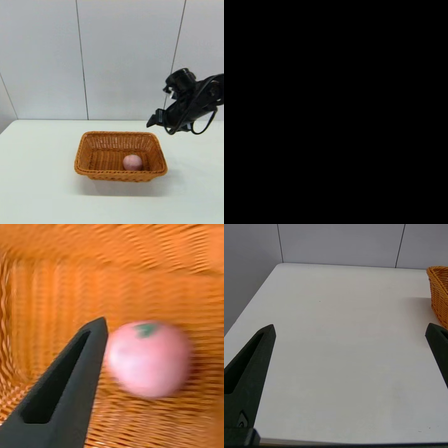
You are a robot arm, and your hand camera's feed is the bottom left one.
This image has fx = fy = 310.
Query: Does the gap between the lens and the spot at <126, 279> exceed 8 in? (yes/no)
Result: yes
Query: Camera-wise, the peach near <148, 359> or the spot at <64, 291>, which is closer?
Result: peach near <148, 359>
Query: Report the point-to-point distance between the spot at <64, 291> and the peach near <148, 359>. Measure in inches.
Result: 5.2
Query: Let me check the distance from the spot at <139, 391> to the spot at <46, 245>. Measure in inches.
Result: 6.1
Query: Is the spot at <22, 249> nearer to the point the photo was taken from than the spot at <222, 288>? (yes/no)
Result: no
